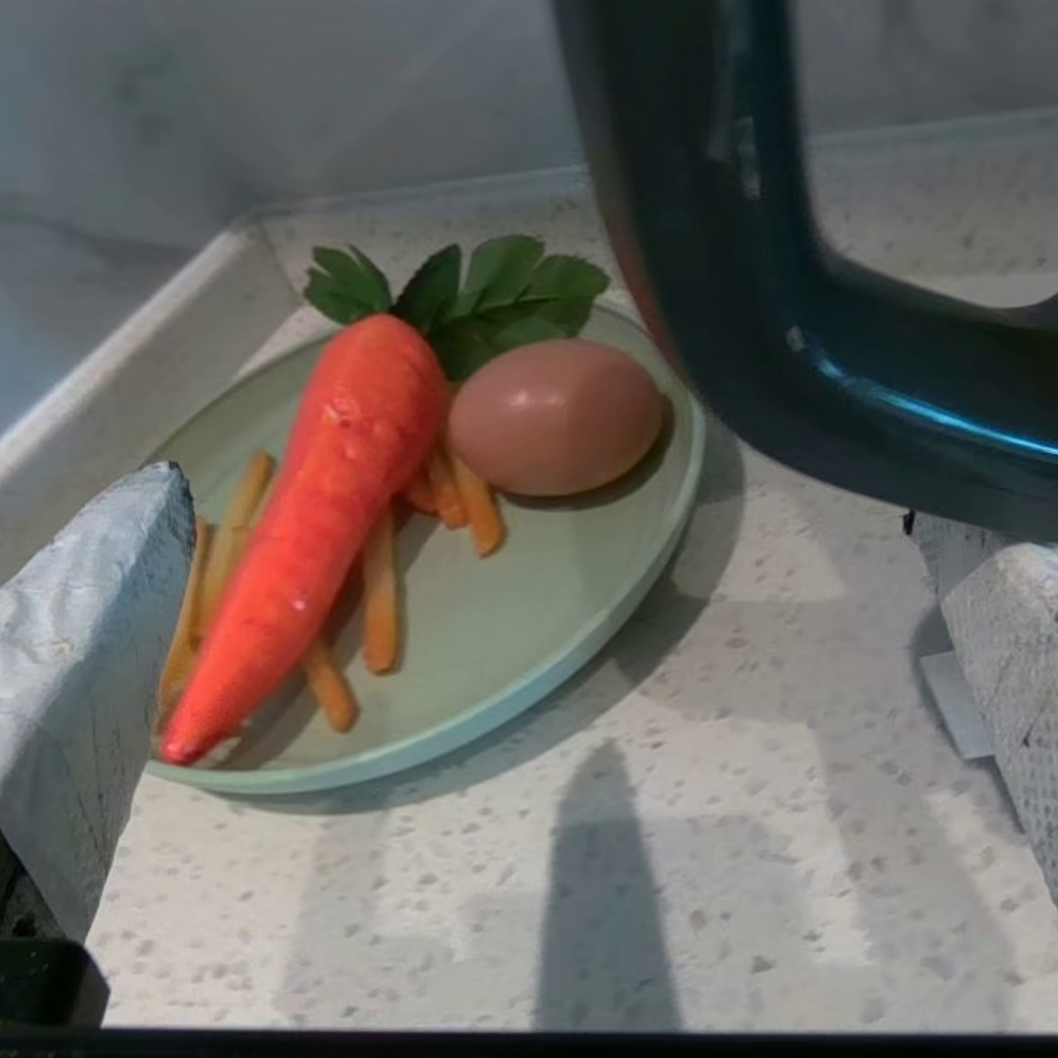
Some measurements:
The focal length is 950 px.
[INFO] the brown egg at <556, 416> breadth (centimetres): 4.5
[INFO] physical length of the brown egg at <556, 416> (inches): 2.5
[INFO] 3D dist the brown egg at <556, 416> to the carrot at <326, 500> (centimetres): 6.8
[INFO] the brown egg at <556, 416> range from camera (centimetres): 26.5
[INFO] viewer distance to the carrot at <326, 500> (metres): 0.265
